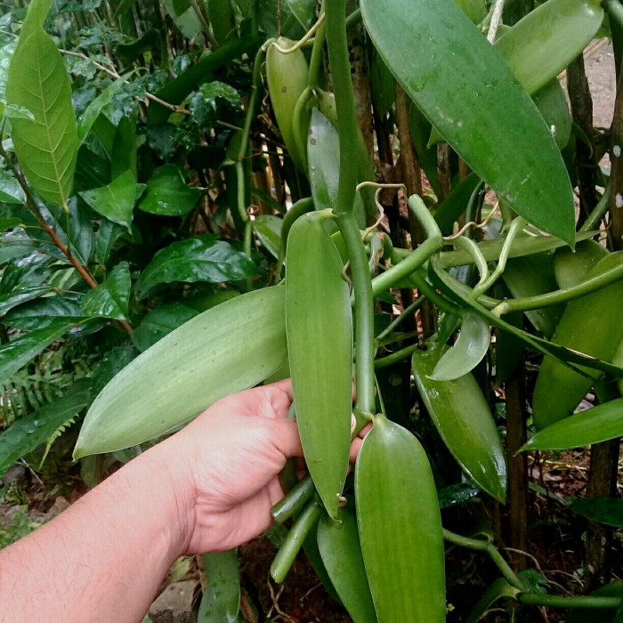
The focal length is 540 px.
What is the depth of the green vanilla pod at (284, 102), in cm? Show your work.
Endpoints: (294, 42), (294, 163)
Physical span ≈ 13.3 cm
Apparent span = 163 − 42 = 121 px
Distance = focal length × physical span / apparent span = 540 × 13.3 / 121 = 59.4 cm
